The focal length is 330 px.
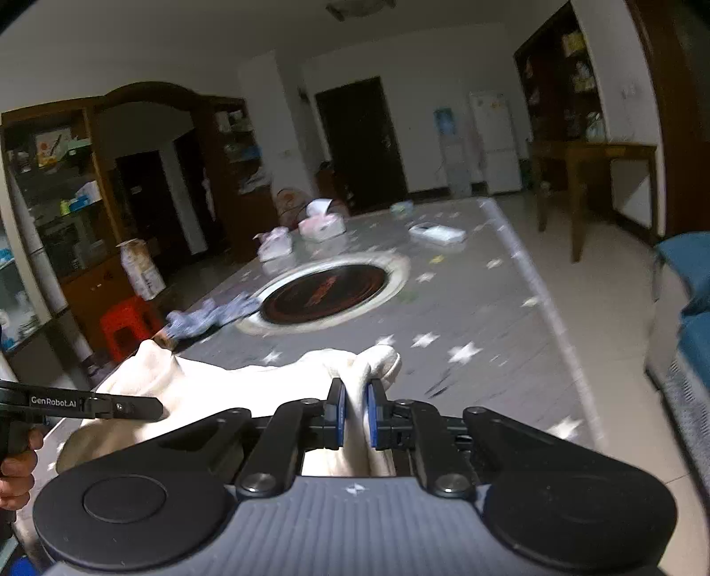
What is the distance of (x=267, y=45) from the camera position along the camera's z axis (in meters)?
3.099

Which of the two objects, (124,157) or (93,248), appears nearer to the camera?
(93,248)

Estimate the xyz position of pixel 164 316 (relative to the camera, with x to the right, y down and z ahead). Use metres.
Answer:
(-1.421, 0.072, 2.177)

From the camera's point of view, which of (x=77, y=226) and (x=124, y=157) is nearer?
(x=77, y=226)

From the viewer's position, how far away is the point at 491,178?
3946 millimetres

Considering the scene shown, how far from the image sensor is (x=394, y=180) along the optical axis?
15.378ft

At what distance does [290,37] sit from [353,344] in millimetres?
4418

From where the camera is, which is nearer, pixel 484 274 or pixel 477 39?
pixel 484 274

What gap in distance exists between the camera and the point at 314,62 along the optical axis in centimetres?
398.4

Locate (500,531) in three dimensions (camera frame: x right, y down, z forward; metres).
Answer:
(0.023, 0.036, 0.039)

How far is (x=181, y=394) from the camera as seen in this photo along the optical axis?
0.226m

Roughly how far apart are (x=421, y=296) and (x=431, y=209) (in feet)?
1.870

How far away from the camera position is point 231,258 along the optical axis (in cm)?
420.7

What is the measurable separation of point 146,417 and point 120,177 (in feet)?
16.477

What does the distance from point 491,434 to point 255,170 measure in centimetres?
457.0

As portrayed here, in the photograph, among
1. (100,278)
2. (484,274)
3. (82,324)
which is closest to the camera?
(484,274)

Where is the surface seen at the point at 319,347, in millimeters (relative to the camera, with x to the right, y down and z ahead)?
(-43, 49, 403)

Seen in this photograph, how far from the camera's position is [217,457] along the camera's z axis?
0.063 metres

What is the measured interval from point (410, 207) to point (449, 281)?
59.7 centimetres

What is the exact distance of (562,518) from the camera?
3.8cm

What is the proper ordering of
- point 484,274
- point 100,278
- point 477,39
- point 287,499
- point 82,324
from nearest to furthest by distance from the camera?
point 287,499
point 484,274
point 82,324
point 100,278
point 477,39

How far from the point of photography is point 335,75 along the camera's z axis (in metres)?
4.047

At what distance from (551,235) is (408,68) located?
3320 millimetres
